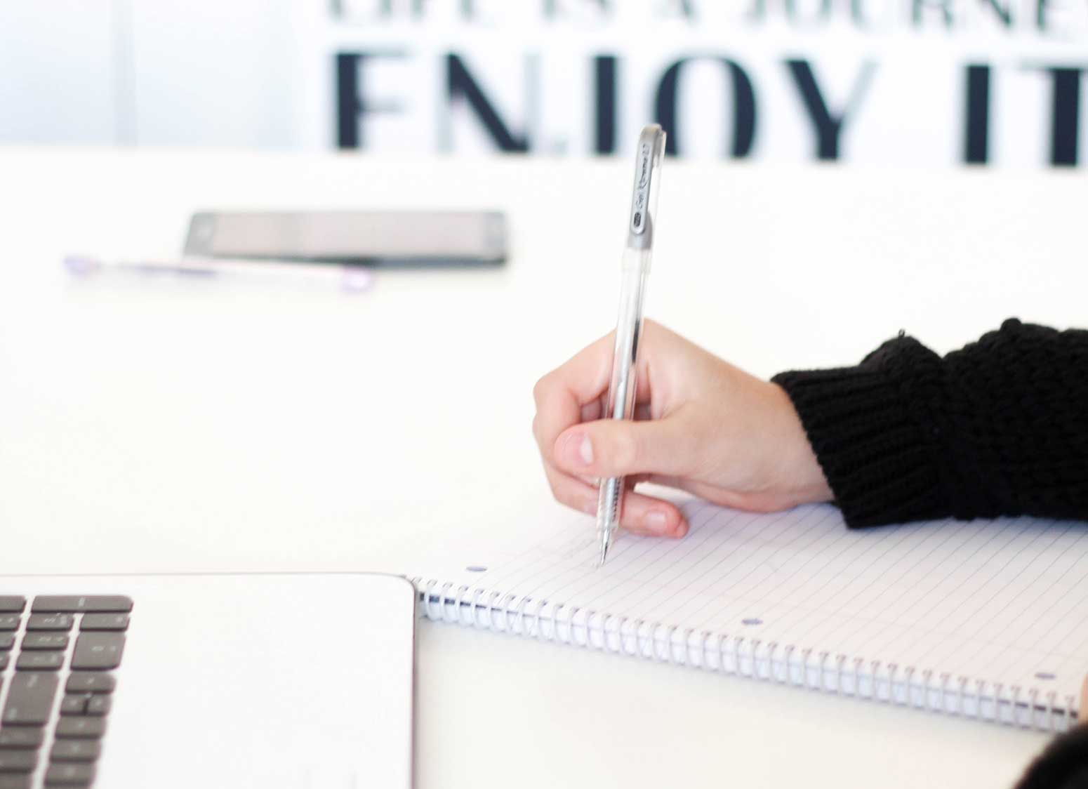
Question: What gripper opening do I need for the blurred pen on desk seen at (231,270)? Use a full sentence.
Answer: The blurred pen on desk seen at (231,270) is roughly 9 mm across.

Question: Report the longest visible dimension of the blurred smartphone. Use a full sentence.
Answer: The true length of the blurred smartphone, not its pixel size, is 147 mm.

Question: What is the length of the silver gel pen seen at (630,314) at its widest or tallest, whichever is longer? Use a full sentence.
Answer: The estimate for the length of the silver gel pen seen at (630,314) is 137 mm.

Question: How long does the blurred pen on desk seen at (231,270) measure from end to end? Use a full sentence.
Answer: Taking its longest dimension, the blurred pen on desk seen at (231,270) measures about 138 mm.

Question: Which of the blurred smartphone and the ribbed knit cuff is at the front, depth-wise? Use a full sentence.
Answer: Of the two, the blurred smartphone and the ribbed knit cuff, the one nearest the camera is the ribbed knit cuff.

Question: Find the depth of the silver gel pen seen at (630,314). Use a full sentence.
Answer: The silver gel pen seen at (630,314) has a depth from the camera of 588 mm.

